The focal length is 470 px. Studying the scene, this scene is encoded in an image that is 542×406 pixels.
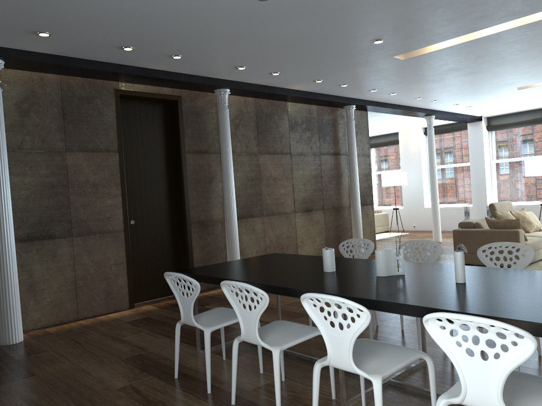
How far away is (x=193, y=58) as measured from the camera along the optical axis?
218 inches

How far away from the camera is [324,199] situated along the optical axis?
855 centimetres

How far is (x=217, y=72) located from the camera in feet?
20.3

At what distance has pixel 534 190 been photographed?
1166cm

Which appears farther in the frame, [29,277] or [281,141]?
[281,141]

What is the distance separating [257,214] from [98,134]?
9.02 feet

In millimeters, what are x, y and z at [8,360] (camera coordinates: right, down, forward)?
(-2379, 1425, 4249)

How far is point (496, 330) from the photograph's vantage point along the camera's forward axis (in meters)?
1.73

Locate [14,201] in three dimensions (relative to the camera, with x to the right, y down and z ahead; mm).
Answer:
(-2801, -20, 5116)

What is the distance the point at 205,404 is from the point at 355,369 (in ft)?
4.10

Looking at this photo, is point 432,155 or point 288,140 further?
point 432,155

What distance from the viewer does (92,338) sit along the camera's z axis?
15.6ft

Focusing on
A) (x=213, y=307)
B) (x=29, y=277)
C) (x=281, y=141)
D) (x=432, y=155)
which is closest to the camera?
(x=29, y=277)

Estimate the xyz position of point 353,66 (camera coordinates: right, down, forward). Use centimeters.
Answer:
(112, -185, 634)

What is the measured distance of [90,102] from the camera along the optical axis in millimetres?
5716

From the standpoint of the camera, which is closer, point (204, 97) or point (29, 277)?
point (29, 277)

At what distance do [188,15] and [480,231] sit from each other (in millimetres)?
5351

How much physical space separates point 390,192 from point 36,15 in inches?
482

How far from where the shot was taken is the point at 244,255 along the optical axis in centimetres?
725

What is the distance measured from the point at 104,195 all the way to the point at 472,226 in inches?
218

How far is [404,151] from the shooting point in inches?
547

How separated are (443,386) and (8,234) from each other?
168 inches

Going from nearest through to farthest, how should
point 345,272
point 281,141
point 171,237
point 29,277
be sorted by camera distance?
point 345,272 → point 29,277 → point 171,237 → point 281,141
